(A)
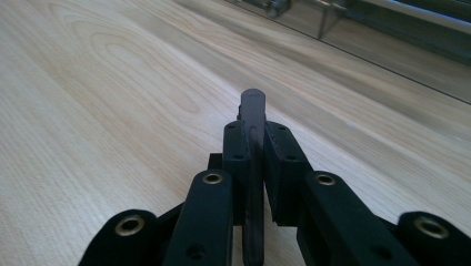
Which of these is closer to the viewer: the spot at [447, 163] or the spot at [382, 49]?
Of the spot at [447, 163] and the spot at [382, 49], the lower depth value goes to the spot at [447, 163].
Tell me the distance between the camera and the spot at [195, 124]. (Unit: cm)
The spot at [195, 124] has a depth from the camera of 13.9 cm.
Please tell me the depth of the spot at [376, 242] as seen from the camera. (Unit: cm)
The spot at [376, 242] is at a depth of 5.0 cm.
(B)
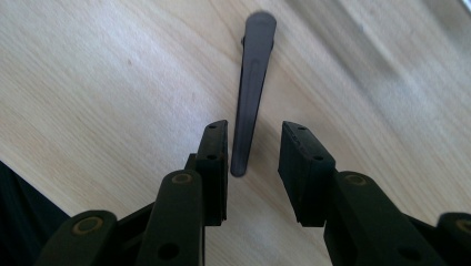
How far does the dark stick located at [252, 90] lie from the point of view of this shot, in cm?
The picture puts the dark stick located at [252, 90] at a depth of 11.1 cm.
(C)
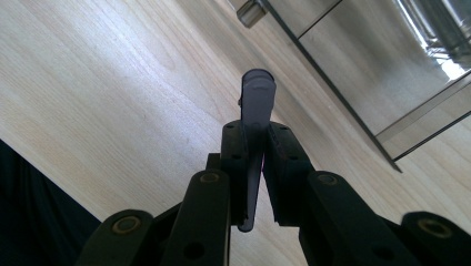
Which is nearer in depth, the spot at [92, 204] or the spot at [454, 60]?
Looking at the spot at [92, 204] and the spot at [454, 60], what sits nearer the lens is the spot at [454, 60].
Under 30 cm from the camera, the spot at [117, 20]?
yep
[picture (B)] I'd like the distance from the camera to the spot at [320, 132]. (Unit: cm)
The spot at [320, 132] is at a depth of 11.9 cm.
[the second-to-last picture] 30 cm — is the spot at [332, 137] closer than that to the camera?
yep
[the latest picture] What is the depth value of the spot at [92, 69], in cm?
From where the picture was taken, the spot at [92, 69] is about 16.4 cm away.
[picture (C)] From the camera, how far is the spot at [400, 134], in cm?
Seen from the camera, the spot at [400, 134] lies at a depth of 17.0 cm.
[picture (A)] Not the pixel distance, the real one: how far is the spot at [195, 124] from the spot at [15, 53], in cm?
A straight line from the spot at [195, 124] to the spot at [15, 53] would be 16.5 cm long.
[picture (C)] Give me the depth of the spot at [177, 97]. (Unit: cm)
The scene depth at the spot at [177, 97] is 16.7 cm.
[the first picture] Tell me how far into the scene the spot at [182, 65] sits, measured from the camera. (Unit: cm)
The camera sees the spot at [182, 65] at a depth of 16.7 cm.
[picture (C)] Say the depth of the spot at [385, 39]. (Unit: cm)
The z-distance from the camera to the spot at [385, 39] is 15.3 cm.
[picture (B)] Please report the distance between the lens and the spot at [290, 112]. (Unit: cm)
The spot at [290, 112] sits 11.7 cm from the camera.
